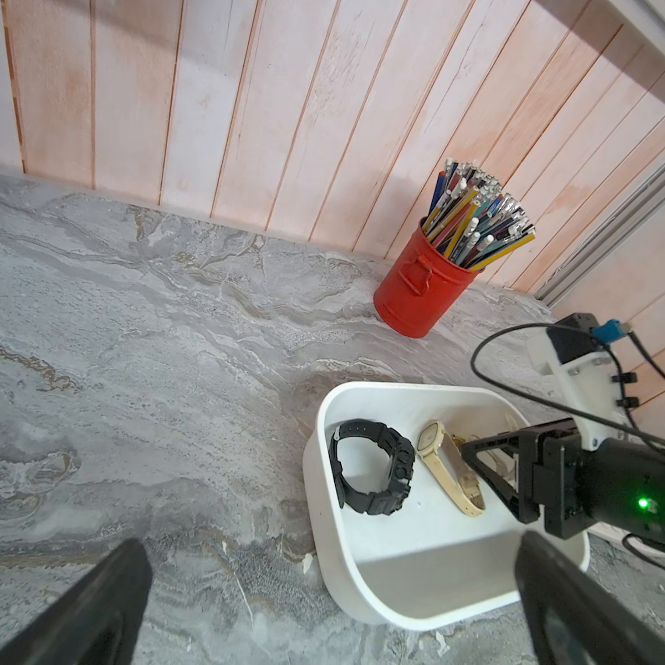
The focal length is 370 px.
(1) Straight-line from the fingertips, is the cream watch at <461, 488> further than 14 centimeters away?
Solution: yes
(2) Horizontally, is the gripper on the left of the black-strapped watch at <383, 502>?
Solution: yes
